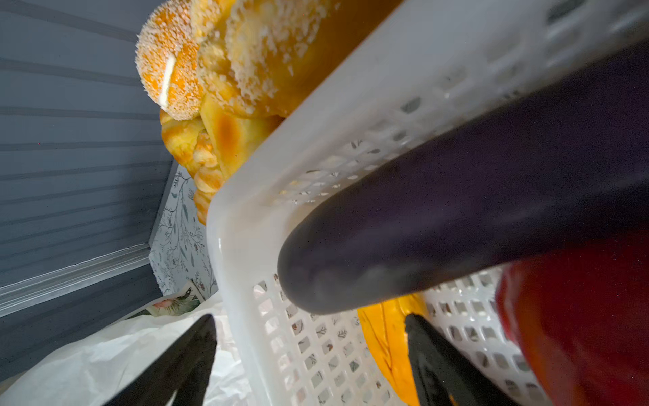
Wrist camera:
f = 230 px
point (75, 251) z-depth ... 519 millimeters.
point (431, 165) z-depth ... 77 millimeters.
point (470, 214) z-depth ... 69 millimeters.
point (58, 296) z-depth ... 543 millimeters.
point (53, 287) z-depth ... 534 millimeters.
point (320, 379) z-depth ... 142 millimeters.
